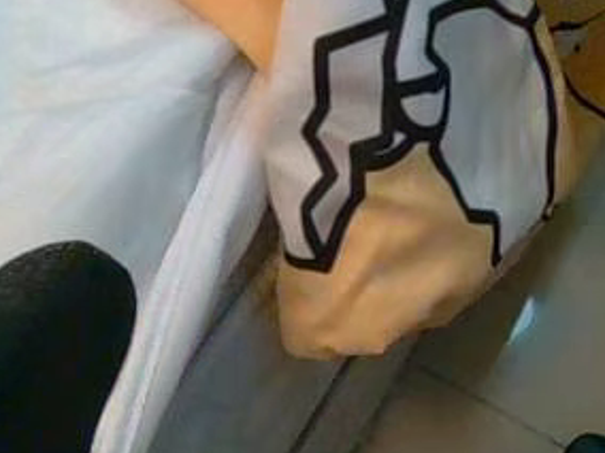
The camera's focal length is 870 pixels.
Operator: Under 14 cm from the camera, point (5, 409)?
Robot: Yes.
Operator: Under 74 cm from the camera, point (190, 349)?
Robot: Yes.
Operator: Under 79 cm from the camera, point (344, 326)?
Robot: Yes.
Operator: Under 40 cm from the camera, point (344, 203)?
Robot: Yes.
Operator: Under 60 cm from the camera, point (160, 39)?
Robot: Yes.
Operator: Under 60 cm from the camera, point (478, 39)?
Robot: Yes.
